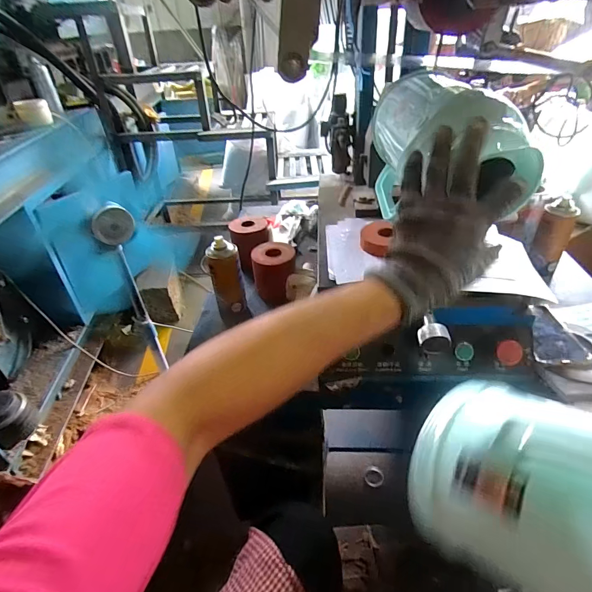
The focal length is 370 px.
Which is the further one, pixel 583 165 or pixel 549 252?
pixel 583 165

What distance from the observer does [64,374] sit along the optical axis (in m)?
1.359

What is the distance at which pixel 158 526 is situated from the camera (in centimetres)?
21.4

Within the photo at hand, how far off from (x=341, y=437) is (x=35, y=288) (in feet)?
3.802

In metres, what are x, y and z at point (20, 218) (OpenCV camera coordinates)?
(-0.855, -0.240, 1.143)

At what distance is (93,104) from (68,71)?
155mm

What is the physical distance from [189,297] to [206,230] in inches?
24.38

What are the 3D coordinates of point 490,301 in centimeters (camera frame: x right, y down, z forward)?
(32.3, 1.0, 61.5)

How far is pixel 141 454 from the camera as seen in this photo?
216mm

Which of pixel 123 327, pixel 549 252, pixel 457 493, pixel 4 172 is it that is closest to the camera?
pixel 457 493

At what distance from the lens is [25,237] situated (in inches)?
46.47

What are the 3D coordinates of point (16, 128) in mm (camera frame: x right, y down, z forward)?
(-978, -586, 1284)

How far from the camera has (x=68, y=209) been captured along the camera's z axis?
1328 millimetres

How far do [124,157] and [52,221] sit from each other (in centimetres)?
84.4

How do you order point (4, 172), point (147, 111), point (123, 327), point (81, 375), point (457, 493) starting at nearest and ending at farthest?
point (457, 493), point (4, 172), point (81, 375), point (123, 327), point (147, 111)

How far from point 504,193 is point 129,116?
2262 mm

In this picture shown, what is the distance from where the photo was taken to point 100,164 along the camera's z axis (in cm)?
159.1

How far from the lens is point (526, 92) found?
2.548 feet

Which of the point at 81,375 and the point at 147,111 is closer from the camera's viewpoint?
the point at 81,375

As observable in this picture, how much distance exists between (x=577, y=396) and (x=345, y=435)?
595 mm

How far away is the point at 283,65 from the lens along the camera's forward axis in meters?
0.352

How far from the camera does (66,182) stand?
131.2 cm

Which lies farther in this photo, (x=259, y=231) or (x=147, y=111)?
(x=147, y=111)
